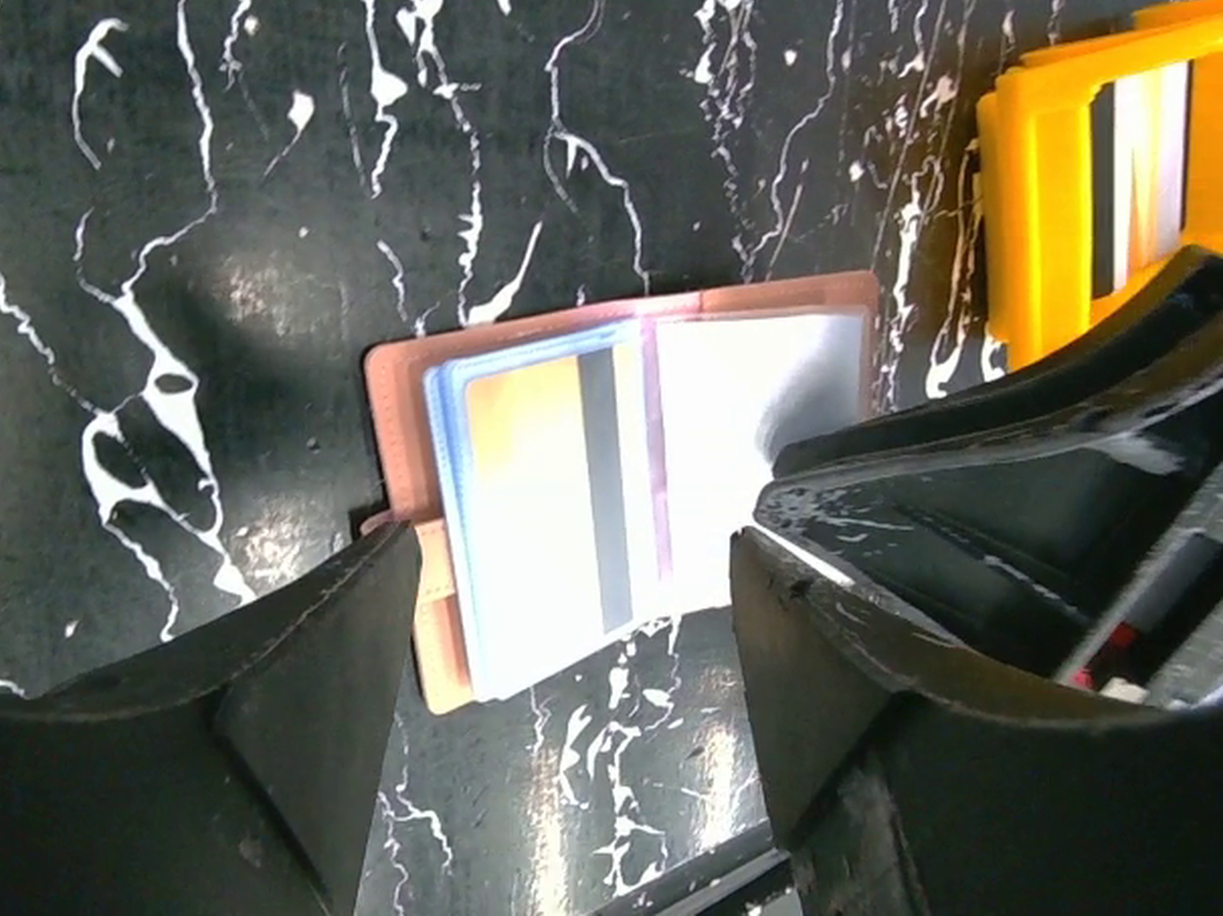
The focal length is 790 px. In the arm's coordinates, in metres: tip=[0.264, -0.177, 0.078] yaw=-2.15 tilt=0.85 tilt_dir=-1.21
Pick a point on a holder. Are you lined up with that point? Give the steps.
Holder: at (627, 462)
Where the gripper would land if lowered straight down: (445, 476)
Error right in the image: about 0.058 m
Error up in the image: about -0.004 m
Image right, in the arm's axes = (cos(yaw), sin(yaw)) = (cos(-2.15), sin(-2.15)) = (-0.547, -0.837)
Image up, in the arm's axes = (-sin(yaw), cos(yaw)) = (0.837, -0.547)
Move = error right * image right + error up * image up = 0.058 * (-0.547, -0.837) + (-0.004) * (0.837, -0.547) = (-0.035, -0.046) m
New position = tip + move = (0.264, -0.177) + (-0.035, -0.046) = (0.229, -0.223) m
Length of the move = sqrt((-0.035)^2 + (-0.046)^2) = 0.058 m
Lined up (within 0.02 m)? 0.058 >= 0.02, so no
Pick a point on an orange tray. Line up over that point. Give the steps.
Orange tray: at (1052, 178)
Where the gripper would land if lowered straight down: (445, 476)
Error right in the image: about 0.222 m
Error up in the image: about 0.084 m
Image right, in the arm's axes = (cos(yaw), sin(yaw)) = (cos(-2.15), sin(-2.15)) = (-0.547, -0.837)
Image up, in the arm's axes = (-sin(yaw), cos(yaw)) = (0.837, -0.547)
Move = error right * image right + error up * image up = 0.222 * (-0.547, -0.837) + 0.084 * (0.837, -0.547) = (-0.051, -0.232) m
New position = tip + move = (0.264, -0.177) + (-0.051, -0.232) = (0.213, -0.409) m
Length of the move = sqrt((-0.051)^2 + (-0.232)^2) = 0.238 m
Already lined up (within 0.02 m)? 0.238 >= 0.02, so no
